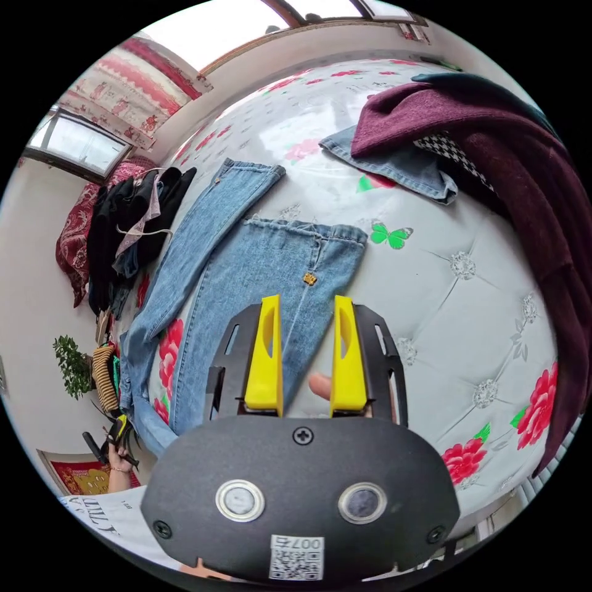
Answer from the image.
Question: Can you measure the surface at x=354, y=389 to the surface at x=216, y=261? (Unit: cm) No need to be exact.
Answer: roughly 34cm

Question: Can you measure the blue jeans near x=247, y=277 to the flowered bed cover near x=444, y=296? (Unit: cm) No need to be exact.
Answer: roughly 28cm

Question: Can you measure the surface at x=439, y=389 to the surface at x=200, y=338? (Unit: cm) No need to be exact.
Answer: roughly 39cm

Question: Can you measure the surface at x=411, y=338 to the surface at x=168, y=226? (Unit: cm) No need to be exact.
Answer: roughly 74cm

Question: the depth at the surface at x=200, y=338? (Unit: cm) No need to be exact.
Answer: roughly 30cm

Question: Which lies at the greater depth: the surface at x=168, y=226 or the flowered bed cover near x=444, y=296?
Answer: the surface at x=168, y=226

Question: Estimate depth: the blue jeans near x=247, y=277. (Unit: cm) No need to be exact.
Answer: roughly 28cm

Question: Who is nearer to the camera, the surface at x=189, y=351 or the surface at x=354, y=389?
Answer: the surface at x=354, y=389

